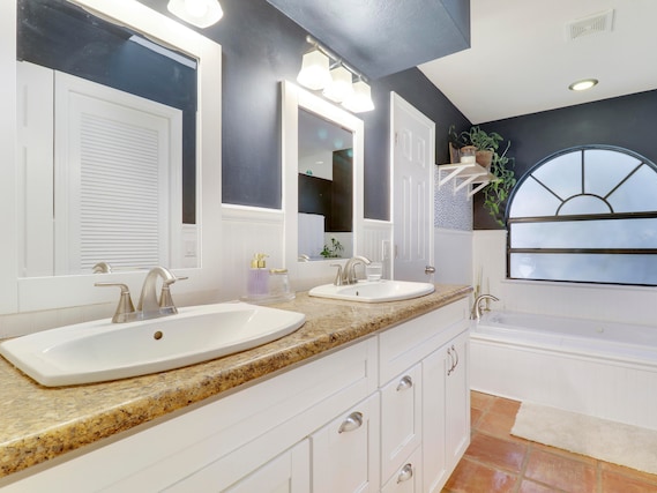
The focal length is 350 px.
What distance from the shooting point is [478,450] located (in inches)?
76.1

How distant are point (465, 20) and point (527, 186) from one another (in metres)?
2.41

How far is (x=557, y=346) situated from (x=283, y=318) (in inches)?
91.3

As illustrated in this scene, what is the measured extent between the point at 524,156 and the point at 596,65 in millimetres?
1093

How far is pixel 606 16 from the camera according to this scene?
1990 millimetres

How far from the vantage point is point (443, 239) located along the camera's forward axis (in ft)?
10.3

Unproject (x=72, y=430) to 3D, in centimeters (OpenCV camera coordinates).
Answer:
(-31, 22, 42)

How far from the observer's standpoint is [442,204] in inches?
124

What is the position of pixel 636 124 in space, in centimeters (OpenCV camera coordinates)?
(273, -108, 304)

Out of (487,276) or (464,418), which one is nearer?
(464,418)

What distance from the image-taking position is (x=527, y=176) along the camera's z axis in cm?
360

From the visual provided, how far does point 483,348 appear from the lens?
2.67 meters

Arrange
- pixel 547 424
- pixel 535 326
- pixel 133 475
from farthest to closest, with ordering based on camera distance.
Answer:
pixel 535 326, pixel 547 424, pixel 133 475

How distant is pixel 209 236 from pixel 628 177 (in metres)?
3.75

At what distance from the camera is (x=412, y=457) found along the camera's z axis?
4.16ft

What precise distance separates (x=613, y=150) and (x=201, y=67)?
3.68 meters

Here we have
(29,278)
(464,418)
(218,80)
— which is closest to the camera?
(29,278)

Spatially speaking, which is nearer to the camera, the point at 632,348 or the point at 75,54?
the point at 75,54

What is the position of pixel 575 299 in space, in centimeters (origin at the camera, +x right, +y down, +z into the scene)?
(238, 51, 330)

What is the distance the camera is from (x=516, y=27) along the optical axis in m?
2.13

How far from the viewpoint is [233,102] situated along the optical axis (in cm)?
135

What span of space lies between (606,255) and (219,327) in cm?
374

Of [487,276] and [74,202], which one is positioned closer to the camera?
[74,202]
